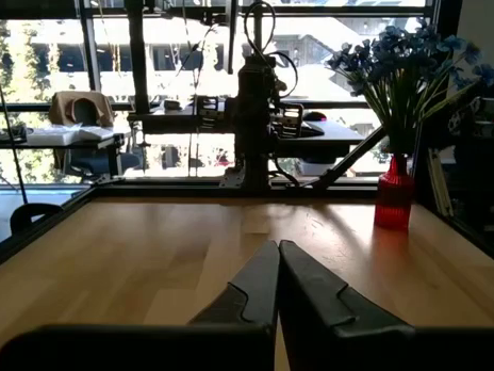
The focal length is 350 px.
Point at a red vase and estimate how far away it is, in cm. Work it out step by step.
Location: (395, 184)
Edges: (391, 228), (400, 155)
Size in pixels = √((400 - 391)² + (228 - 155)²) = 74 px
Physical size ≈ 13.1 cm
Depth = focal length × physical size / size in pixels = 350 × 13.1 / 74 = 62.0 cm
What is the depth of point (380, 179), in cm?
62.1
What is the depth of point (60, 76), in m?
3.208
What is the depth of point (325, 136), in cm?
112.5
